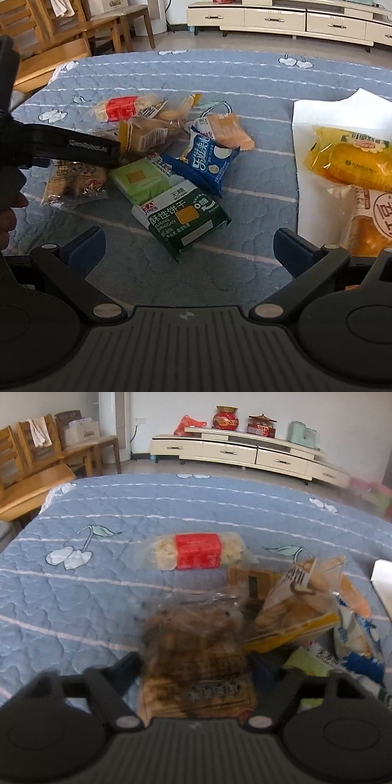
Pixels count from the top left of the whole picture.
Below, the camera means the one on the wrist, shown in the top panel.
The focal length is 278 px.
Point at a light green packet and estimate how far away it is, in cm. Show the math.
Position in the image: (140, 181)
Edges: (121, 191), (166, 165)
Size in the image = sqrt((166 - 121)**2 + (191 - 165)**2) = 52 px
Real size ~ 4.8 cm
Depth = focal length * real size / size in the image = 278 * 4.8 / 52 = 25.7 cm
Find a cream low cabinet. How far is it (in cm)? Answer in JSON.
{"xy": [298, 20], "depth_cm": 200.2}
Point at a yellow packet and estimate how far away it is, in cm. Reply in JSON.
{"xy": [361, 161], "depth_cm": 20.8}
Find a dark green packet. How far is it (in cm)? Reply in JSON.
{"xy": [187, 220], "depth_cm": 20.7}
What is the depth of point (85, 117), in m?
0.38
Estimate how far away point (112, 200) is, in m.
0.25
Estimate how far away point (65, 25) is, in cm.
168.4
